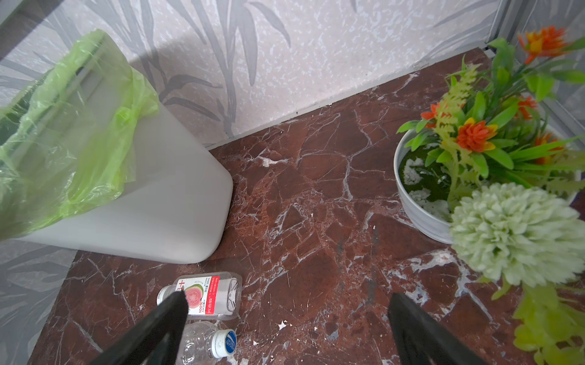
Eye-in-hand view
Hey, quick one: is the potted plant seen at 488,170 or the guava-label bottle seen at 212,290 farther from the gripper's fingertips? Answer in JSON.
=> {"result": "guava-label bottle"}
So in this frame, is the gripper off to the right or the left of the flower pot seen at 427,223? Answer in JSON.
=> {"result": "left"}
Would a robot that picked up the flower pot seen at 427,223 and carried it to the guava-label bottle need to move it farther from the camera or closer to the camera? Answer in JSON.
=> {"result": "farther"}
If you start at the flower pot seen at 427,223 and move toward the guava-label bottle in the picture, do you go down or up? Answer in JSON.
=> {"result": "down"}
